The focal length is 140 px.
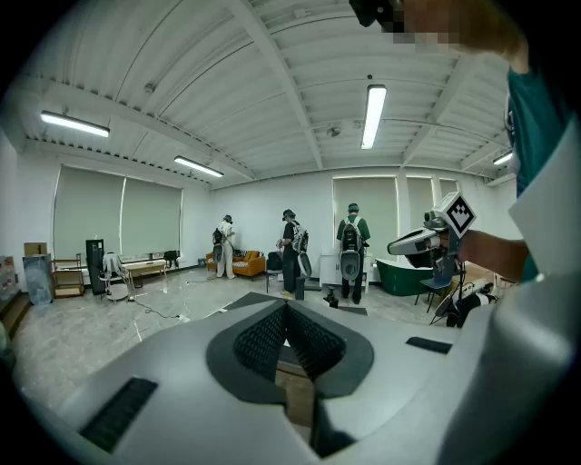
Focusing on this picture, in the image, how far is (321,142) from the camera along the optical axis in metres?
2.565

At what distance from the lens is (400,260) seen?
2883mm

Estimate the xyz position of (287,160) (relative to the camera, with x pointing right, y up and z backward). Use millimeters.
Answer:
(-55, 1868, -3350)

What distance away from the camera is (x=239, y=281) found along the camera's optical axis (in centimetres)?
342.8

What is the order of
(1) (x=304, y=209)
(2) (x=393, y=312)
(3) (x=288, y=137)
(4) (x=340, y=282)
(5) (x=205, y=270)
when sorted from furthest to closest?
(5) (x=205, y=270), (1) (x=304, y=209), (4) (x=340, y=282), (3) (x=288, y=137), (2) (x=393, y=312)

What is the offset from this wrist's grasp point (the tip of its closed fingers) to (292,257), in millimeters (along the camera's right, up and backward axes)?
(55, -445, -2459)

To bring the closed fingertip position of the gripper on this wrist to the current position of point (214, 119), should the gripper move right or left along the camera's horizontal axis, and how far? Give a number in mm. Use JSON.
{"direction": "left", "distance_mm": 1223}

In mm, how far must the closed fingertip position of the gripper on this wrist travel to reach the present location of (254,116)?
2568

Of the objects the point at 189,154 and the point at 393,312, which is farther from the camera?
the point at 189,154

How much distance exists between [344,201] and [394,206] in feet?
4.455

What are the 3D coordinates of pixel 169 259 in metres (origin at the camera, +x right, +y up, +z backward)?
(-3.718, -0.868, -3.393)

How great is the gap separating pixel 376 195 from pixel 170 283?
5757mm

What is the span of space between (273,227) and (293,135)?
96.88 inches

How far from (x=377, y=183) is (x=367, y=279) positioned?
8.172ft

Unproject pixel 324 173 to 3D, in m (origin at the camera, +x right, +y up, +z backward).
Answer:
(0.968, 1.588, -3.547)

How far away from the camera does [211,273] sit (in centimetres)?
383.7

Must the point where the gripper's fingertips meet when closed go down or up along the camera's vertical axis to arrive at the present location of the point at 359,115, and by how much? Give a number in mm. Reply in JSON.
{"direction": "up", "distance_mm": 1887}

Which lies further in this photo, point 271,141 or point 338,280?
point 338,280

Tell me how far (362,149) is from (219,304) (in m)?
4.414

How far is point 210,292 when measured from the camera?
255.3cm

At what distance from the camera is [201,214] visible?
4.594 meters

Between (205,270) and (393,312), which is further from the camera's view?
(205,270)

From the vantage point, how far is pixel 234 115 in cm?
169.2

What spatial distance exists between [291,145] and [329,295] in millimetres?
2946

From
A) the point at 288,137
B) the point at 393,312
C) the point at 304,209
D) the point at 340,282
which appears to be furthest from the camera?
the point at 304,209

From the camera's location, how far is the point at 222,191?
4688 mm

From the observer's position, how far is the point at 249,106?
1.542 meters
